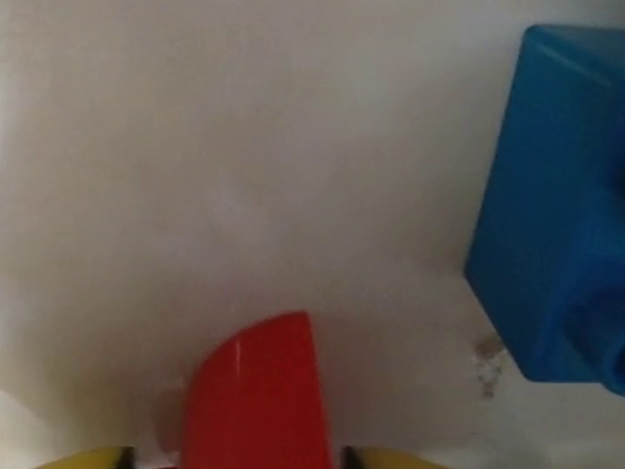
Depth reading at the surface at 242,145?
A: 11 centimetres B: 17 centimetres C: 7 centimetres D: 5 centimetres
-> C
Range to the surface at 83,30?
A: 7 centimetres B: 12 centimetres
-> A
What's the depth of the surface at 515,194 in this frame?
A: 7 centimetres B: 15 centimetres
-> A
